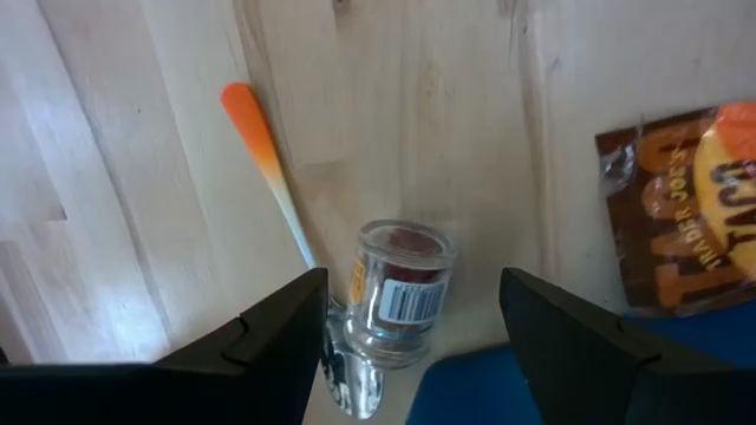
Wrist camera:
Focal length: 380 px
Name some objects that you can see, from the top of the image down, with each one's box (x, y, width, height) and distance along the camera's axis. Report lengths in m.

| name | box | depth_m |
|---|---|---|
| spoon with orange handle | [221, 83, 94, 185] | 0.172 |
| brown snack packet | [595, 103, 161, 212] | 0.146 |
| small glass jar | [344, 220, 112, 150] | 0.143 |
| blue plastic object | [406, 302, 350, 123] | 0.165 |

